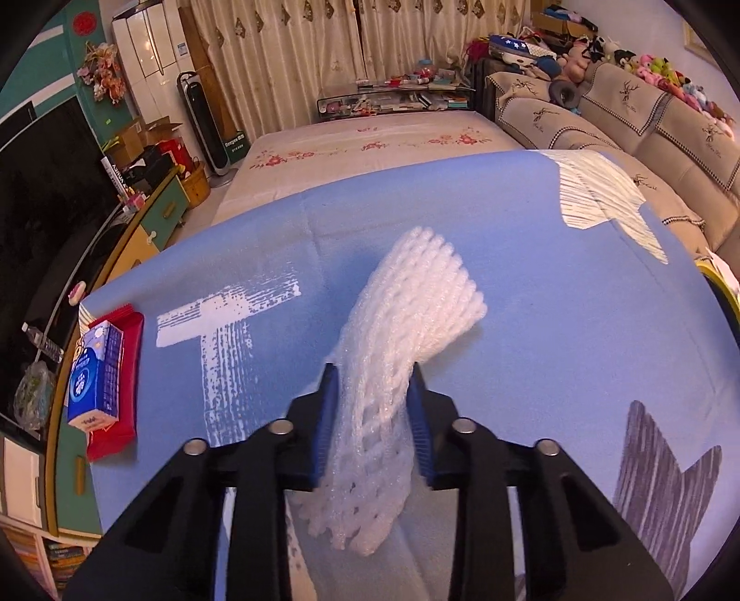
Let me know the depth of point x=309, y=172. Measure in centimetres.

133.3 centimetres

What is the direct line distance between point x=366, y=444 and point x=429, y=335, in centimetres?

5.4 centimetres

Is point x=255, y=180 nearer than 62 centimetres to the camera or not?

Nope

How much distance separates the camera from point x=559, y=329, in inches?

5.4 inches

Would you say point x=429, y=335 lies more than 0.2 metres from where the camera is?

Nope

